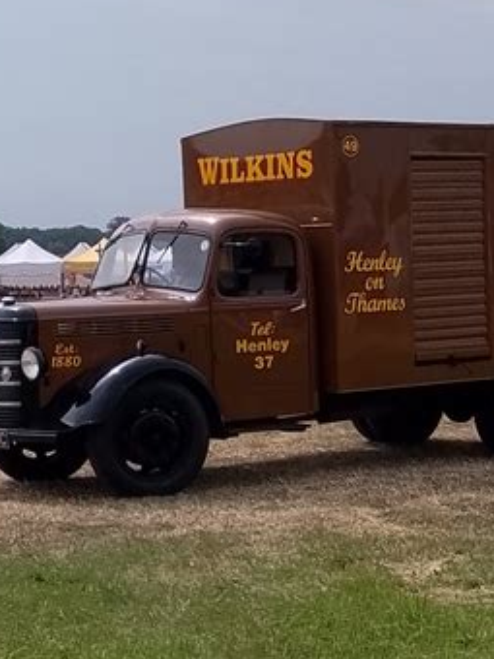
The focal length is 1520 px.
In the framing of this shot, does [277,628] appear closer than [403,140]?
Yes

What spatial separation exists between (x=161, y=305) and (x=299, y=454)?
9.72 ft

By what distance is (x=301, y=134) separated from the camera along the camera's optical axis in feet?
37.5

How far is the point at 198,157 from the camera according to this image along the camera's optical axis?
12.6 metres

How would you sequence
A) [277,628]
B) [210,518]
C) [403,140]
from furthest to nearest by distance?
[403,140] > [210,518] > [277,628]

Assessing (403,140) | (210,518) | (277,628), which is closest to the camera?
(277,628)

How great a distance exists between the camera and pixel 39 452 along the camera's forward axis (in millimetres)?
11201

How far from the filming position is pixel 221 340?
1112 cm

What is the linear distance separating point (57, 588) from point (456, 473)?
5071 mm

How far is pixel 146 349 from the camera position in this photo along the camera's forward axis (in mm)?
10808

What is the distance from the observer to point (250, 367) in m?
11.2

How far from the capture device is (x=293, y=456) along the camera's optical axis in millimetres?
13307

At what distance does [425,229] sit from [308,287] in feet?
3.71

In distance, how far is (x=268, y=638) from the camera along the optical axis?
6384 millimetres

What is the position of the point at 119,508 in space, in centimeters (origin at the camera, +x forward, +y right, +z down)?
(1018, -85, 119)

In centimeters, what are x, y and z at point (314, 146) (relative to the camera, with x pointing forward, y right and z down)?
(1131, 51, -136)

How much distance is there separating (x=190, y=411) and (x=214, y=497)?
63cm

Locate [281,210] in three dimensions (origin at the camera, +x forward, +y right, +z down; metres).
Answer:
(11.71, 0.27, -0.92)

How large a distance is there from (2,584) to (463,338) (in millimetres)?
5610

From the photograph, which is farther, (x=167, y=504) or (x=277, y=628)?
(x=167, y=504)

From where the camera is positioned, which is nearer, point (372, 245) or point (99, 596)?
point (99, 596)

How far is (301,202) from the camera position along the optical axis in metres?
11.5

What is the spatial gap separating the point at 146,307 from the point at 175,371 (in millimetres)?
528
